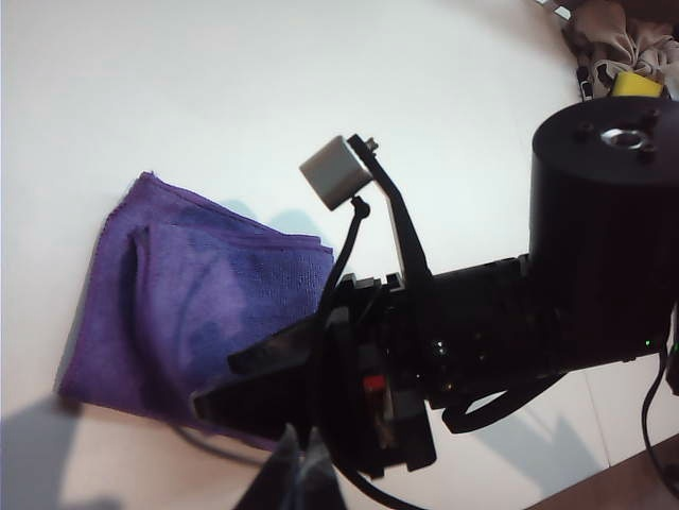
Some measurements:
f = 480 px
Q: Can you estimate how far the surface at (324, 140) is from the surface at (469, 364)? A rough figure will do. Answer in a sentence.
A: It's about 28 centimeters.
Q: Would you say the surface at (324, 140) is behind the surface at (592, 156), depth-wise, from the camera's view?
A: Yes.
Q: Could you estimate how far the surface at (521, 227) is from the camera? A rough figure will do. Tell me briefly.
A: About 58 centimeters.
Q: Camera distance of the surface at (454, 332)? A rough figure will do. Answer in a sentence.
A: I'd estimate 20 centimeters.
